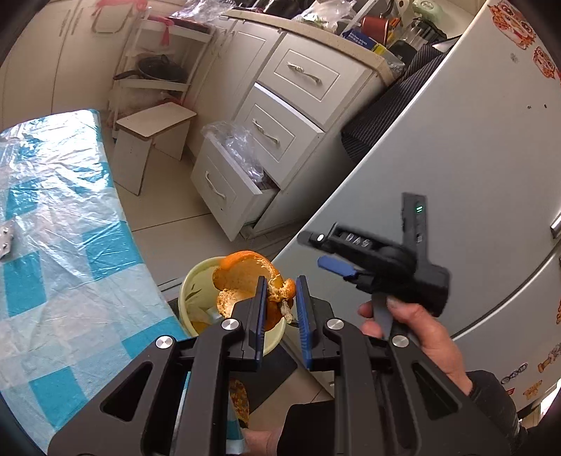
Is the distance from the camera to the point at (305,317) smaller than the distance from the camera to the point at (356,98)? -> Yes
Is the distance from the camera to the point at (202,118) smaller than the distance from the camera to the point at (288,120)? -> No
Is the distance from the camera to the point at (401,156) smaller than the distance from the camera to the point at (161,310)? -> No
